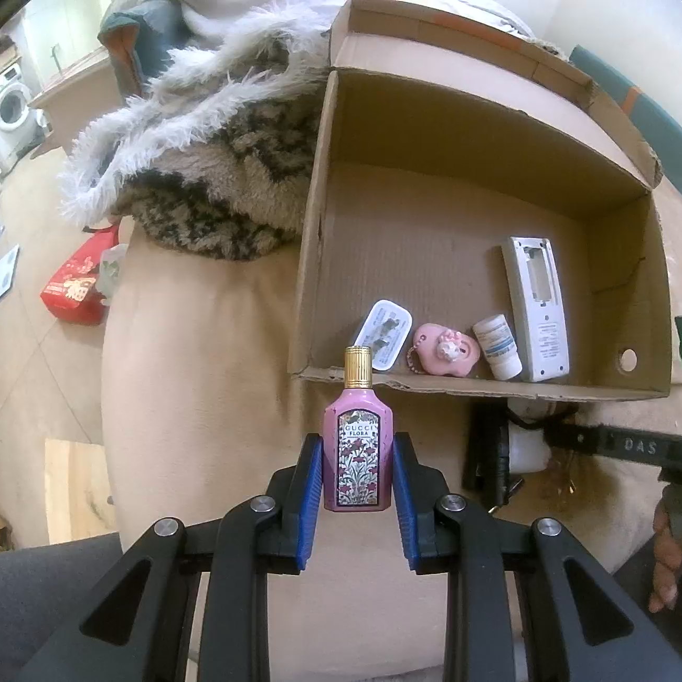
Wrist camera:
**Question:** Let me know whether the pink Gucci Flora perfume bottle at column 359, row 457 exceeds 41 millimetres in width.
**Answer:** no

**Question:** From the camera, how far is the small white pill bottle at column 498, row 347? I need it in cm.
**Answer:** About 22.3 centimetres.

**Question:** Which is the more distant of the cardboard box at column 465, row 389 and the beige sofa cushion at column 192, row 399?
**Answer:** The more distant is the beige sofa cushion.

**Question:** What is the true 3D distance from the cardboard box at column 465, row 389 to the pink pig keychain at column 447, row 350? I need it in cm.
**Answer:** I get 7.8 centimetres.

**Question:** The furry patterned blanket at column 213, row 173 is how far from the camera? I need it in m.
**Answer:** It's about 0.198 metres away.

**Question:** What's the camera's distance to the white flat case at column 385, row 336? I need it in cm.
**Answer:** Depth: 19.7 centimetres.

